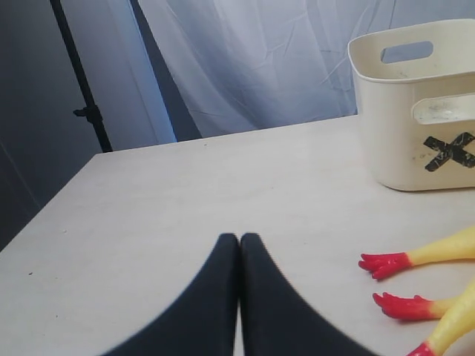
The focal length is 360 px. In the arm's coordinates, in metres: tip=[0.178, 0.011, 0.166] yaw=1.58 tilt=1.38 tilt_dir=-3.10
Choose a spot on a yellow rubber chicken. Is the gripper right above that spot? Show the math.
Yellow rubber chicken: pixel (456, 311)
Where the gripper would land: below the picture
Offset right in the picture: about 0.125 m
Offset up in the picture: about 0.081 m
Picture right, in the arm's axes = (cos(yaw), sin(yaw)) = (cos(1.58), sin(1.58)) = (-0.009, 1.000)
Picture up, in the arm's axes = (-sin(yaw), cos(yaw)) = (-1.000, -0.009)
Move = offset right * picture right + offset up * picture up = 0.125 * (-0.009, 1.000) + 0.081 * (-1.000, -0.009) = (-0.082, 0.124) m
Goal = tip + move = (0.178, 0.011) + (-0.082, 0.124) = (0.096, 0.135) m
Distance to move = sqrt((-0.082)^2 + 0.124^2) = 0.149 m
Lined up (within 0.02 m)? 0.149 >= 0.02, so no
